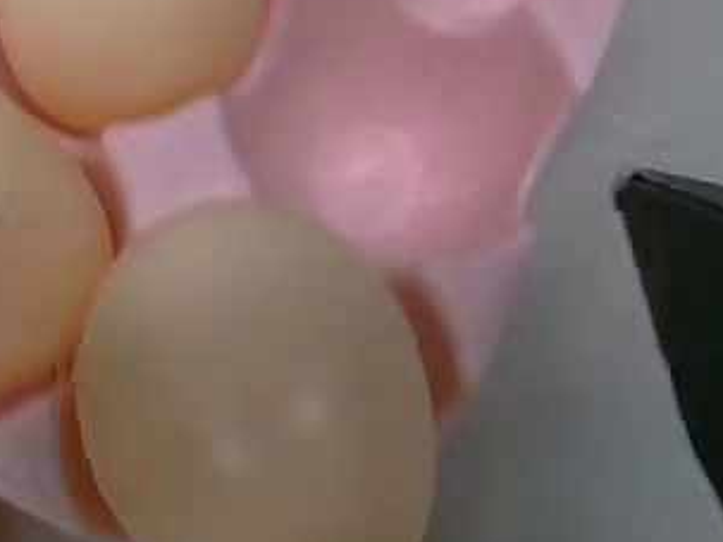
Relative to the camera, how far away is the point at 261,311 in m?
0.091

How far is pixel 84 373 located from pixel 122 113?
0.126 feet

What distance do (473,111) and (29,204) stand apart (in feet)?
0.217

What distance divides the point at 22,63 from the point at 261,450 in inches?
2.57

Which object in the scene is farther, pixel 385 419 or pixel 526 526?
pixel 526 526

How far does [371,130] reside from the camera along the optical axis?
143mm

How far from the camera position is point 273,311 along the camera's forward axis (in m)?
0.091

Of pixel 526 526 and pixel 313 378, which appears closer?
pixel 313 378

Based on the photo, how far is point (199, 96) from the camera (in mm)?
125

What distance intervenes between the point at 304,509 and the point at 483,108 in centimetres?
7.1

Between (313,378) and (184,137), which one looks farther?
(184,137)

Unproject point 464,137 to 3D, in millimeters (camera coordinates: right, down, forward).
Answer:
(15, -20, 142)

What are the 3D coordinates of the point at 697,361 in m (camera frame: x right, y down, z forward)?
(0.031, 0.008, 0.096)

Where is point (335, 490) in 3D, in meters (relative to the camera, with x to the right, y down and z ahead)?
(-0.003, 0.020, 0.092)

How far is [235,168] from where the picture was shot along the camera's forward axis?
12.3cm

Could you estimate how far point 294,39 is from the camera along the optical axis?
0.132 metres

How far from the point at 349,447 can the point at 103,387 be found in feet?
0.085

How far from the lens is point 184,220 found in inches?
3.97

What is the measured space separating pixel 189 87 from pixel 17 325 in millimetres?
39

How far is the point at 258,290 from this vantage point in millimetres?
92

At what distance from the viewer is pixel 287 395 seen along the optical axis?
0.092 m
